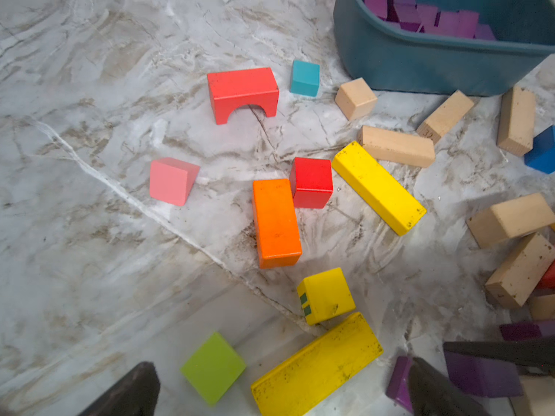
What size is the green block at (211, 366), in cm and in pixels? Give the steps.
Actual size ≈ 3.0 cm
Edge pixels: (195, 351), (231, 385)
Apparent size = sqrt((231 - 195)^2 + (385 - 351)^2) = 50 px
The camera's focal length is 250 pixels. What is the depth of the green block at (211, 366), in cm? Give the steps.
Distance = focal length * actual size / apparent size = 250 * 3.0 / 50 = 15.0 cm
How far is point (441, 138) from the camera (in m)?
0.251
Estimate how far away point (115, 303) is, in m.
0.168
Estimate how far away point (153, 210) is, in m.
0.194
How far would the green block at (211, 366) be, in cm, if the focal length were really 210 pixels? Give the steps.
Distance = focal length * actual size / apparent size = 210 * 3.0 / 50 = 12.6 cm
